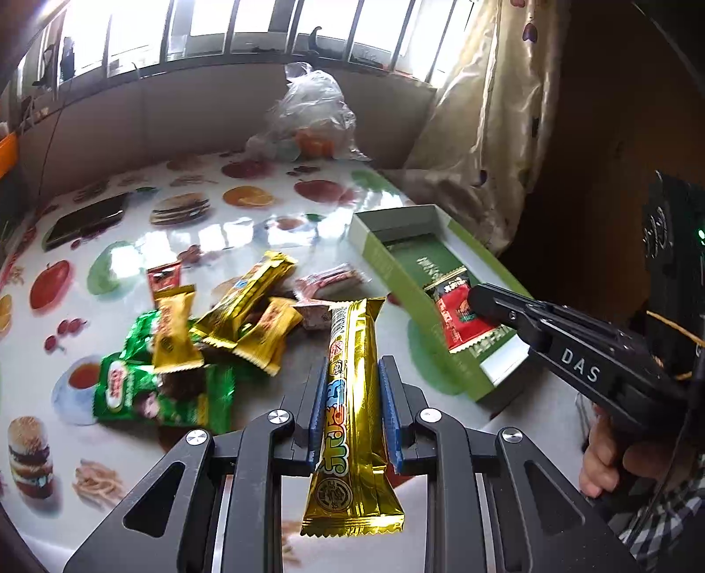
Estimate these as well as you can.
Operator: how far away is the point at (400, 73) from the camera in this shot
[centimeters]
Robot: 54.4 cm.
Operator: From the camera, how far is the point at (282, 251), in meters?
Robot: 0.295 m.
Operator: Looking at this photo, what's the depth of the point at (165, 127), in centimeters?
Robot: 37.8 cm.
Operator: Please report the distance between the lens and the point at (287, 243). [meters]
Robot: 0.307 m.
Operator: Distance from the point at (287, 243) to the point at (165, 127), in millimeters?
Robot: 424 mm.
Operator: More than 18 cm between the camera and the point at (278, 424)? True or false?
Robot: False.
